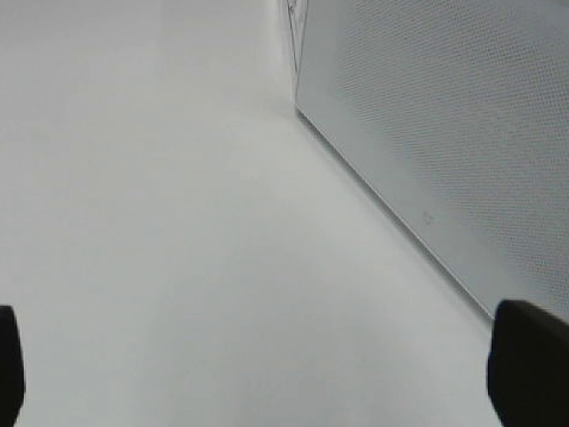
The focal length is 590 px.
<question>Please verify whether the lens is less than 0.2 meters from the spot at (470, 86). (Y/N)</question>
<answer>N.</answer>
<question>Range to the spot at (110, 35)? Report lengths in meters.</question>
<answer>0.598 meters.</answer>
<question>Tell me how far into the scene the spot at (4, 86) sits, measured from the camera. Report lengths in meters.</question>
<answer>0.534 meters.</answer>
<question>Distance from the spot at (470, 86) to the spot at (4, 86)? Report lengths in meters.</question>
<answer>0.416 meters.</answer>
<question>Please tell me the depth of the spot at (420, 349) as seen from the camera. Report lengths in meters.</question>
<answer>0.389 meters.</answer>
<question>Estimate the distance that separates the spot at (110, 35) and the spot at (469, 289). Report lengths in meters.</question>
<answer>0.430 meters.</answer>
